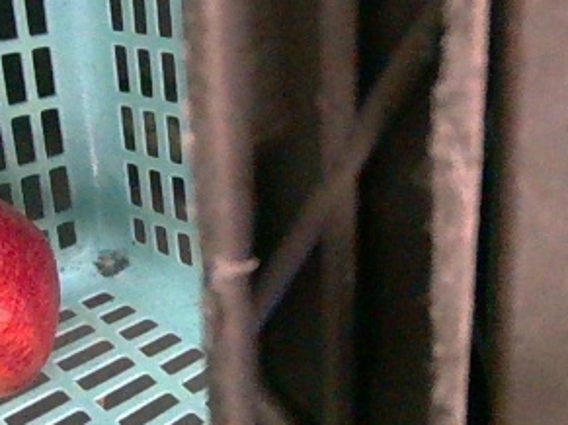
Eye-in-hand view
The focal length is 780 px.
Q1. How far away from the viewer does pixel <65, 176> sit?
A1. 7.2 in

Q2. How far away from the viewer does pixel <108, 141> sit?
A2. 7.2 in

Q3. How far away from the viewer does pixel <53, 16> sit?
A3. 6.7 in

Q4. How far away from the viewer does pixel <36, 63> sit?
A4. 6.7 in

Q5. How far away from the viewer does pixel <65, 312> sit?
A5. 7.1 in

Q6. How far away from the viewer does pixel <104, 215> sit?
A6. 7.5 in

